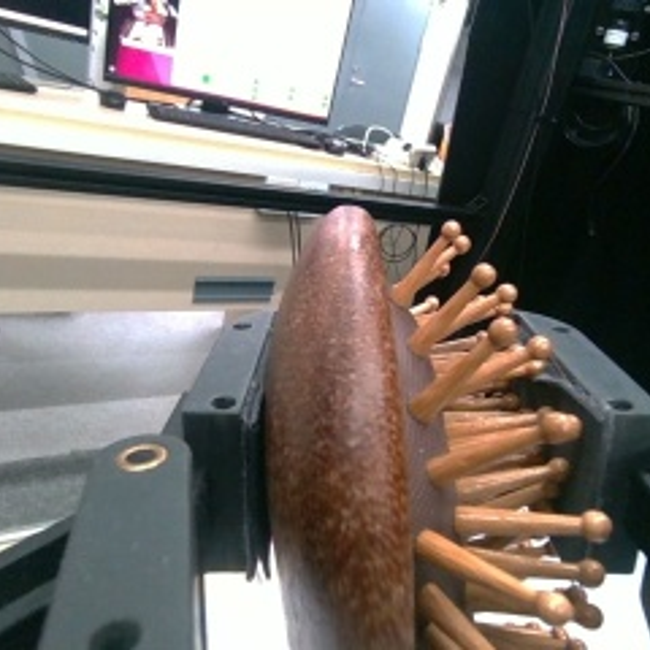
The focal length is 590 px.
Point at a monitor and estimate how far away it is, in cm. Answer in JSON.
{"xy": [245, 55], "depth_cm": 150.4}
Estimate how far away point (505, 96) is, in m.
1.226
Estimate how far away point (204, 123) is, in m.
1.372
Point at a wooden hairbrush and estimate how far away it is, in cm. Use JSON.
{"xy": [380, 521], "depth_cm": 6.7}
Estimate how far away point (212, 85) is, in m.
1.506
